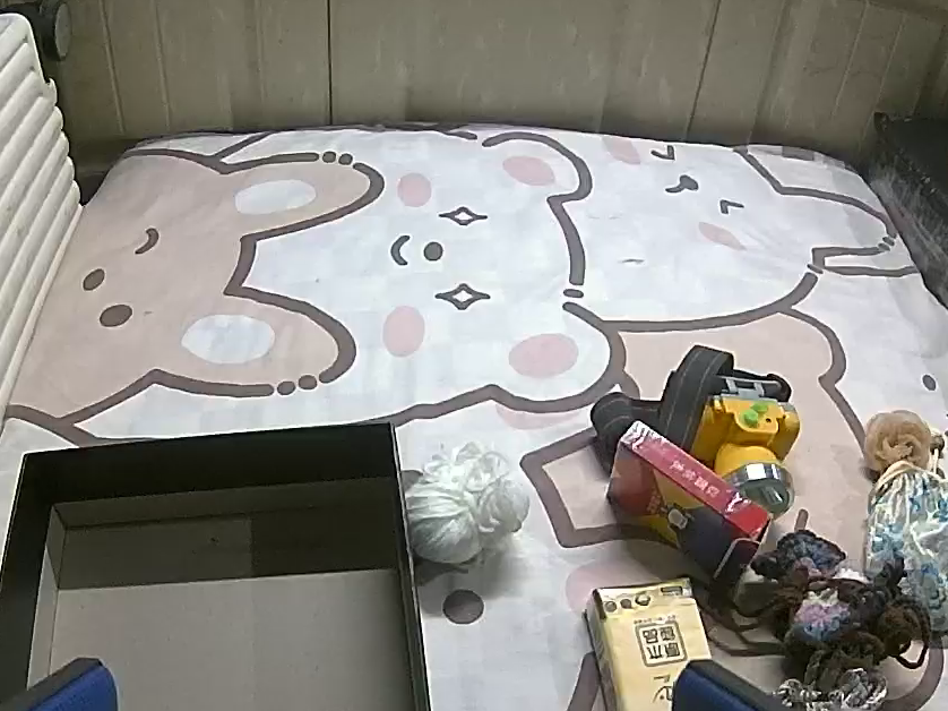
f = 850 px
Question: would the white yarn ball seen at (467, 500) be more than 10 cm across
1. Yes
2. No
Answer: 2.

Question: Give an estimate of the distance between the box seen at (235, 576) and the white yarn ball seen at (467, 500).
1. 13 cm
2. 56 cm
3. 27 cm
Answer: 1.

